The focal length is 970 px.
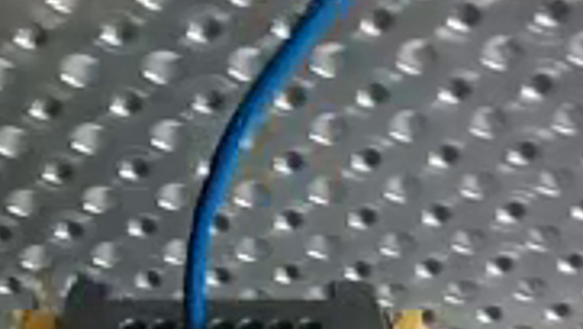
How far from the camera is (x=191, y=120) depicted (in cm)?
24.1

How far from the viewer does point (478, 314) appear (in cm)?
29.3

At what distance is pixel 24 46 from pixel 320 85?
71 mm

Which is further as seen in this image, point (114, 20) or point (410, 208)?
point (410, 208)

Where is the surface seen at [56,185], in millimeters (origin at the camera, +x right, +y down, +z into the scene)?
(-61, 5, 249)

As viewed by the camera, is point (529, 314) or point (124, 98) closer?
point (124, 98)

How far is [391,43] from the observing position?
9.14 inches

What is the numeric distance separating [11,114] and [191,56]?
1.87 inches

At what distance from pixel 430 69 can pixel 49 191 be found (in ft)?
0.333

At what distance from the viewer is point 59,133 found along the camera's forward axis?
23.9 cm

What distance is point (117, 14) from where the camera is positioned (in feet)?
0.723

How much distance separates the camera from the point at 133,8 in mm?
220

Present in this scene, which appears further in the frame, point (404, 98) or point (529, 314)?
point (529, 314)

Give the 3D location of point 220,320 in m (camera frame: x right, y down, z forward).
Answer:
(-0.009, 0.019, 0.120)

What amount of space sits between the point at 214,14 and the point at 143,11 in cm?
1.6

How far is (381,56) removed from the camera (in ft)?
0.769

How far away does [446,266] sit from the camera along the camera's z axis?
0.279 metres

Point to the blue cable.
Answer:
[275, 85]
